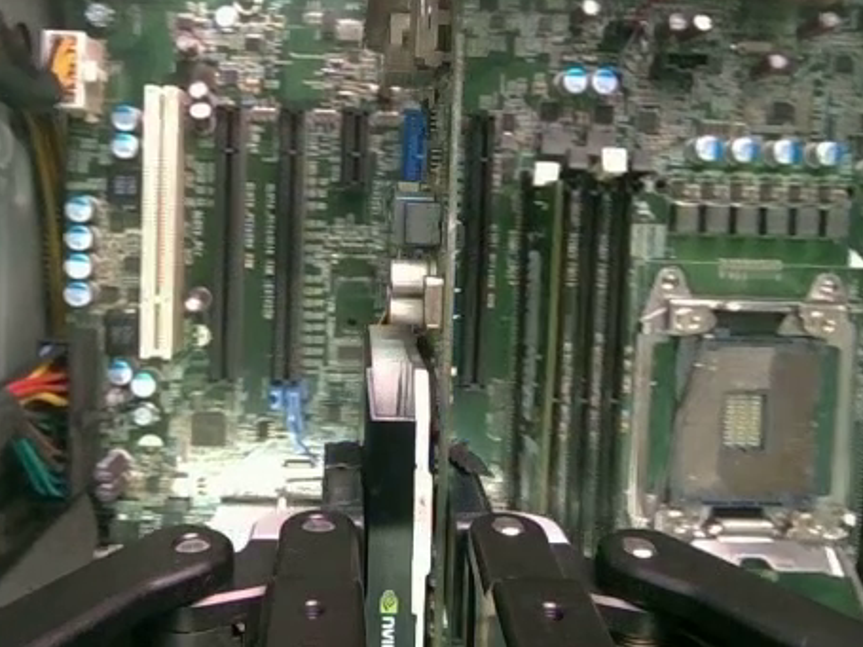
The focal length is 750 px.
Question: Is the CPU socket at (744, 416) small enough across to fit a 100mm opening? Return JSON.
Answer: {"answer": true}

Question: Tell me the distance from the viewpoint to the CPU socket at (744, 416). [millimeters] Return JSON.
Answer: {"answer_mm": 253}

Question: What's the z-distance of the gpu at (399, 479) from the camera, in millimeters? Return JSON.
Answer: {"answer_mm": 132}

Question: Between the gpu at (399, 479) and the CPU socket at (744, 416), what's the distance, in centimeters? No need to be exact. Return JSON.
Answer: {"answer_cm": 17}

